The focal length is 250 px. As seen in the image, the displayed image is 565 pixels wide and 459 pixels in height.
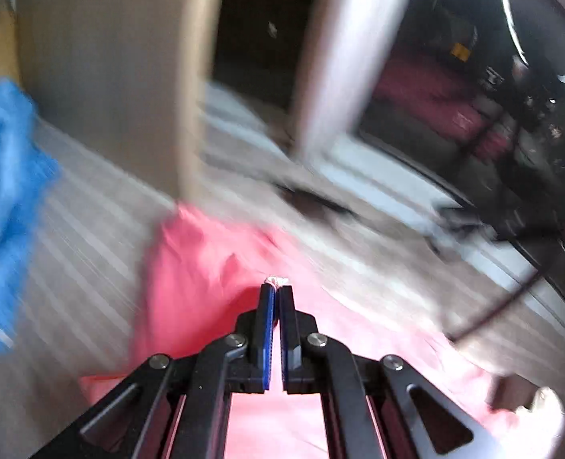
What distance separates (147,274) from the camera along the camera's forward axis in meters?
0.186

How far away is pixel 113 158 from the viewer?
0.748 feet

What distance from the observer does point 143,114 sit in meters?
0.167

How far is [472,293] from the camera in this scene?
228 millimetres

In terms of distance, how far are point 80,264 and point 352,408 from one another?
0.244 m

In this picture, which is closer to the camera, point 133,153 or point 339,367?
point 339,367

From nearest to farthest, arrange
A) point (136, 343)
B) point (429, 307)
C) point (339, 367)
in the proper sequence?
point (339, 367)
point (136, 343)
point (429, 307)

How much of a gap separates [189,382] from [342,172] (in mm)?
260

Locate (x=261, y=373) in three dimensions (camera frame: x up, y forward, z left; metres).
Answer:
(-0.044, 0.067, 0.006)

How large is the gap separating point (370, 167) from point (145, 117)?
0.832 ft

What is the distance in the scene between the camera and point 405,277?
0.745ft

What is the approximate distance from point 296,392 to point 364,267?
0.578ft

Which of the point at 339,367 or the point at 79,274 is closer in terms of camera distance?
the point at 339,367

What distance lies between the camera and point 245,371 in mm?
68

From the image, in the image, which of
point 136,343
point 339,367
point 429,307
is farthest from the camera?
point 429,307

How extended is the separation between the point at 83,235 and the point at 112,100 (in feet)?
0.441

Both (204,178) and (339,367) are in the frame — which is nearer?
(339,367)

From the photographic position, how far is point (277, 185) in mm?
253

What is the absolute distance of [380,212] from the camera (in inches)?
10.23

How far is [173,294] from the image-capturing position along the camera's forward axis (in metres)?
0.174

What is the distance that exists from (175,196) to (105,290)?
0.114 meters

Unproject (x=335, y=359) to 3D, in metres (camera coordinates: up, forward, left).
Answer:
(-0.040, 0.068, -0.017)

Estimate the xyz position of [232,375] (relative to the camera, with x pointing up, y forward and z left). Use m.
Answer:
(-0.045, 0.066, 0.015)
